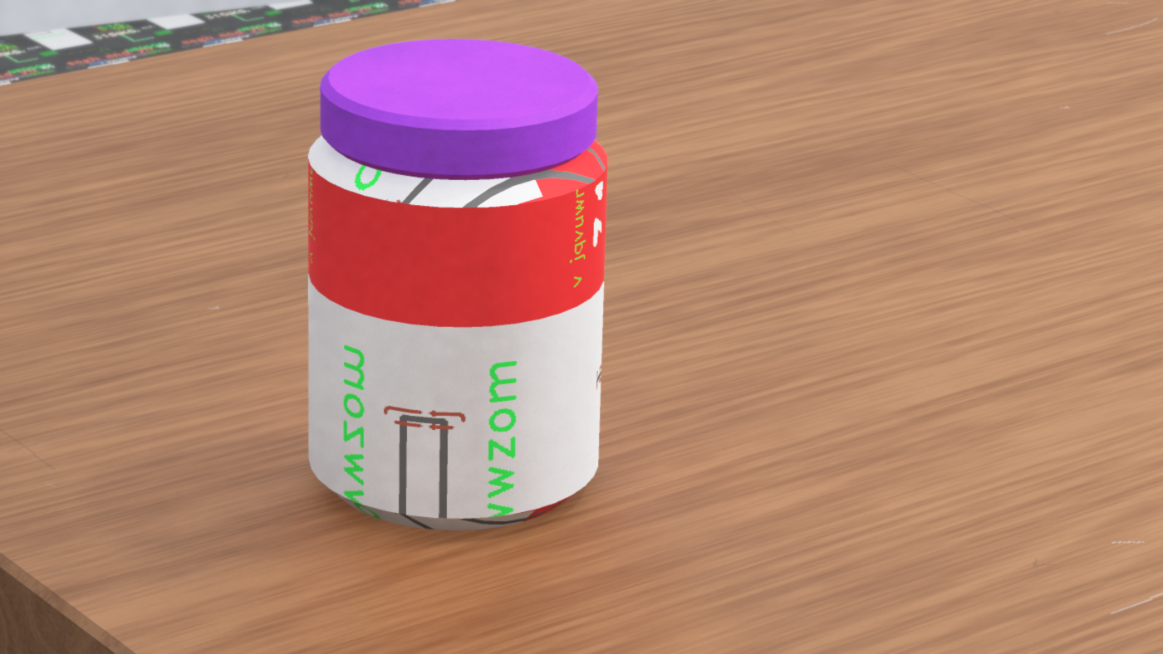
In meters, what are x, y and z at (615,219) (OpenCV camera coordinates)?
(0.010, -0.033, 1.057)

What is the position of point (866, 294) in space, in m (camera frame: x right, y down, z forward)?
(0.082, -0.009, 1.004)

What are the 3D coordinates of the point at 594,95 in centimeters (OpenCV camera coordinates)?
(0.3, -5.5, 83.3)

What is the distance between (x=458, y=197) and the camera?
0.81m

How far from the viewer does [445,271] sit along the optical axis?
0.82 meters

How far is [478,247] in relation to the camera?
2.675 feet

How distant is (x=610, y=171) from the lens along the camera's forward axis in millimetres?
1098

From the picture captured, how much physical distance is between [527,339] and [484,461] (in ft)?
0.10

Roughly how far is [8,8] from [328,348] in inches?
131.06

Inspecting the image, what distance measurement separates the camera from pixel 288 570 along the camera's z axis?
826 mm

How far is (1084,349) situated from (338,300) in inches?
9.46

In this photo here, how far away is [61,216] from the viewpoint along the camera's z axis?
1046 millimetres

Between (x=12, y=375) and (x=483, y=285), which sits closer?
(x=483, y=285)

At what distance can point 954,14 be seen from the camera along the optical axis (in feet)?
4.16

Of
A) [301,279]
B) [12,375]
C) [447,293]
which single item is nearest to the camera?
[447,293]

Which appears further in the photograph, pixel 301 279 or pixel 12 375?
pixel 301 279

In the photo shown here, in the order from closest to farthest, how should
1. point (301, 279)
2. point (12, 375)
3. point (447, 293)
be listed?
point (447, 293) < point (12, 375) < point (301, 279)

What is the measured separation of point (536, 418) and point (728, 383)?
11.4 cm

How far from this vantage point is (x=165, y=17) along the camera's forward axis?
4.19m

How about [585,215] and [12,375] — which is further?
[12,375]

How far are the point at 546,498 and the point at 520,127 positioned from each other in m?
0.10

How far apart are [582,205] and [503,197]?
0.92 inches

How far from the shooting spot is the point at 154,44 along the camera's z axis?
4.08 metres
